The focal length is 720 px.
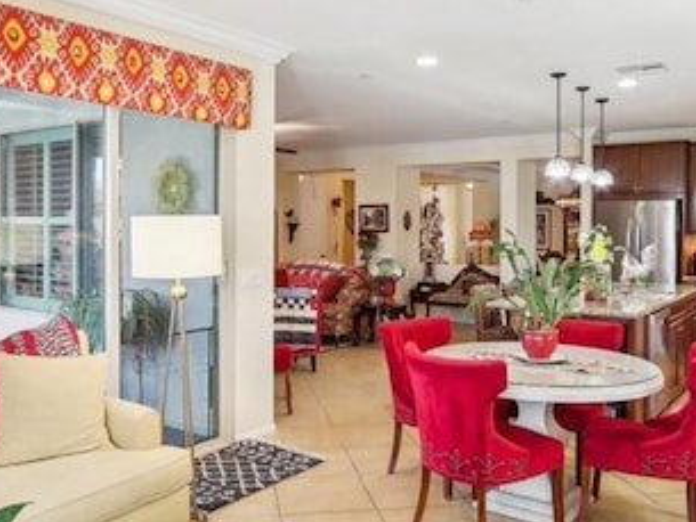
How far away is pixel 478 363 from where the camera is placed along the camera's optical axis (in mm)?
3032

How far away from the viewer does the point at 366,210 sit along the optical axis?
34.9 ft

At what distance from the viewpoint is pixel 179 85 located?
4.16m

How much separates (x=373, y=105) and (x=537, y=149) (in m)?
3.05

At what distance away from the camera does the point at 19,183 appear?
3682 millimetres

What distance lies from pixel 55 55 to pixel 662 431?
3448mm

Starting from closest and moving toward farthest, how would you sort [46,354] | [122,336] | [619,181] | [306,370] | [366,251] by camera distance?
[46,354], [122,336], [306,370], [619,181], [366,251]

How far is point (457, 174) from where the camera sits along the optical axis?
12744 mm

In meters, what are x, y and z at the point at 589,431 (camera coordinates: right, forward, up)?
(1.15, 3.47, -0.81)

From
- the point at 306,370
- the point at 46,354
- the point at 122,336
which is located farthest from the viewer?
the point at 306,370

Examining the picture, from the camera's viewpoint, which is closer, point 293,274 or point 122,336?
point 122,336

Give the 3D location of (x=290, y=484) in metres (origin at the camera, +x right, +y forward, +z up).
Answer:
(-0.33, 4.10, -1.26)

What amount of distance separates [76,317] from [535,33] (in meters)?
3.22

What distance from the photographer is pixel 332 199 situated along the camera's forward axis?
13.2 metres

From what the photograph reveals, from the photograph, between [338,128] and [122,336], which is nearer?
[122,336]

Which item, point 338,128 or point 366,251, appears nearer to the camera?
point 338,128

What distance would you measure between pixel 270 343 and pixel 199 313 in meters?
0.59

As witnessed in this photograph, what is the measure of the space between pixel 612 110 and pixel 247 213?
445 cm

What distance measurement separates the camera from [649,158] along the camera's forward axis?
8.50m

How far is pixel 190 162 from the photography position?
4.54 m

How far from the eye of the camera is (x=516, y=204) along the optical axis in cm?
964

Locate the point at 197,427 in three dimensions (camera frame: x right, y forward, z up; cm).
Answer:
(-99, 472, -109)

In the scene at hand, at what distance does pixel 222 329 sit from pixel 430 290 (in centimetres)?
639
